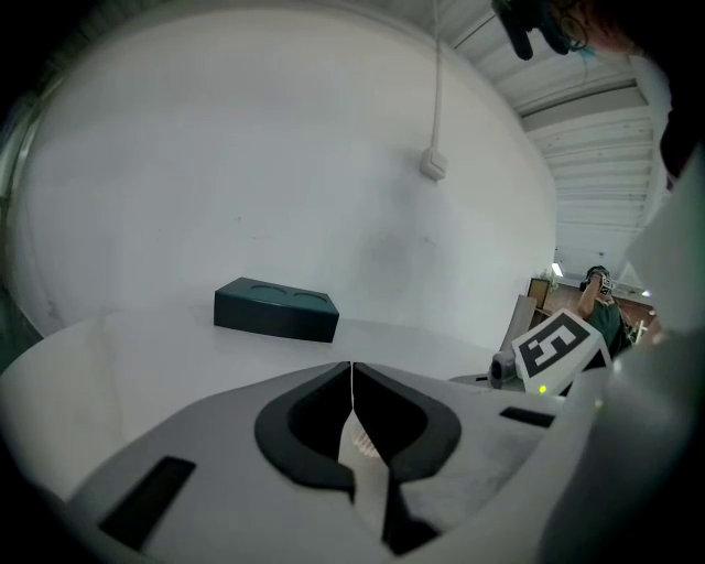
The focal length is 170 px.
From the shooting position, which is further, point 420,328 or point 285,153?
point 420,328

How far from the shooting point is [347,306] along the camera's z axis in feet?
1.61

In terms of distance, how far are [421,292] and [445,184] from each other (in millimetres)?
412

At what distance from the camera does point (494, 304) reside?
746 millimetres

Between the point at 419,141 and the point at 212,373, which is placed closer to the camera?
the point at 212,373

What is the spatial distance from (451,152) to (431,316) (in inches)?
25.85

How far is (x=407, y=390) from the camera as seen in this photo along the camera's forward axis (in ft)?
0.22

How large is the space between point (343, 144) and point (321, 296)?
0.43 meters

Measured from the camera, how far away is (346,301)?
1.599 ft

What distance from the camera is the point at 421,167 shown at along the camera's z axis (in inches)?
18.29

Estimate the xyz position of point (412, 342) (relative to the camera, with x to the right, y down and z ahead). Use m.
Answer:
(0.174, 0.175, 0.456)

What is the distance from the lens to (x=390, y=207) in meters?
0.47

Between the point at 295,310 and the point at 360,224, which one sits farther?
the point at 360,224

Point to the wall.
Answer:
(485, 143)

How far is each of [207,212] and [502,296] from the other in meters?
1.34

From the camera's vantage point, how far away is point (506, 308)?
808mm

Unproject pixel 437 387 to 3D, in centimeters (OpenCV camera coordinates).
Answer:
(4.0, 5.0, 6.6)

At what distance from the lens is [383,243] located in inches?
19.20
